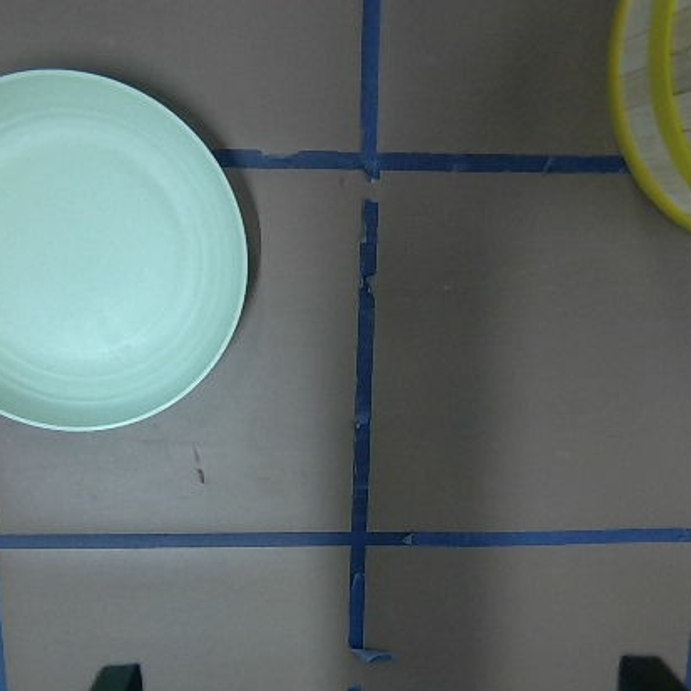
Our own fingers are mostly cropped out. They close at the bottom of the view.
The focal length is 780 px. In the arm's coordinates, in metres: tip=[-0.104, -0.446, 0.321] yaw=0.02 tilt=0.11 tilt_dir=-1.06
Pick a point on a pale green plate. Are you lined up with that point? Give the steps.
Pale green plate: pixel (64, 233)
Where the gripper would land: (310, 386)
Error right in the picture ≈ -0.142 m
Error up in the picture ≈ 0.096 m
Picture right, in the arm's axes = (cos(yaw), sin(yaw)) = (cos(0.02), sin(0.02)) = (1.000, 0.020)
Picture up, in the arm's axes = (-sin(yaw), cos(yaw)) = (-0.020, 1.000)
Move = error right · picture right + error up · picture up = -0.142 · (1.000, 0.020) + 0.096 · (-0.020, 1.000) = (-0.144, 0.093) m
New position = tip + move = (-0.104, -0.446) + (-0.144, 0.093) = (-0.248, -0.353) m
Length of the move = √((-0.144)² + 0.093²) = 0.171 m
Lined up (within 0.02 m)? 0.171 ≥ 0.02, so no
